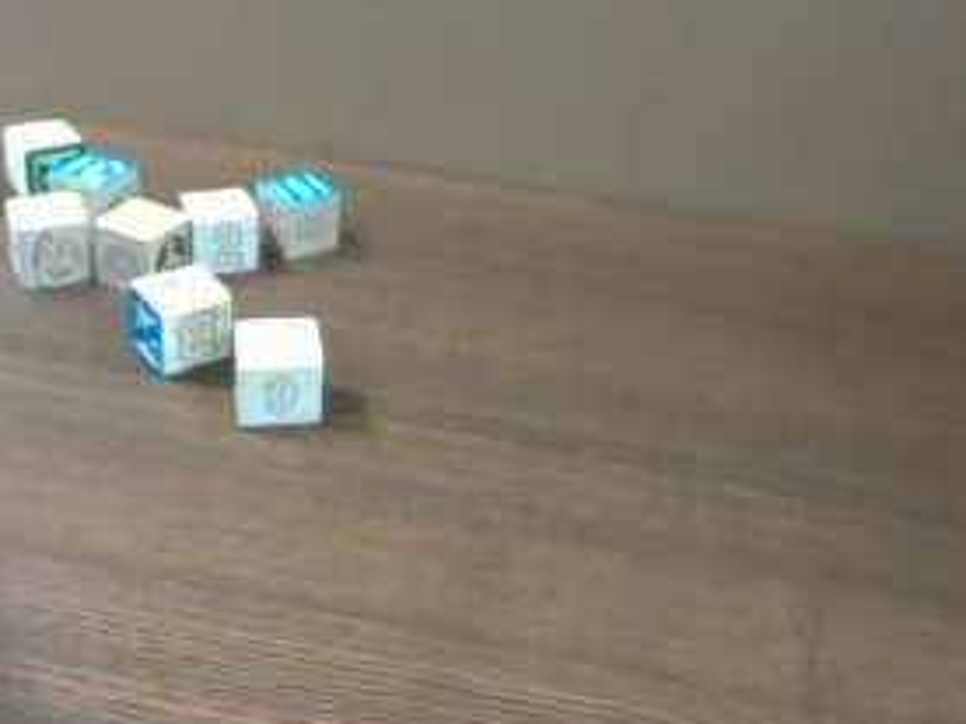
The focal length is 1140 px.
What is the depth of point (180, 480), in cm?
38.4
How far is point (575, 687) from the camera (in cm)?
32.2
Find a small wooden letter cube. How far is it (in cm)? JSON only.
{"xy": [145, 229], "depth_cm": 48.2}
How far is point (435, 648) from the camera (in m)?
0.330
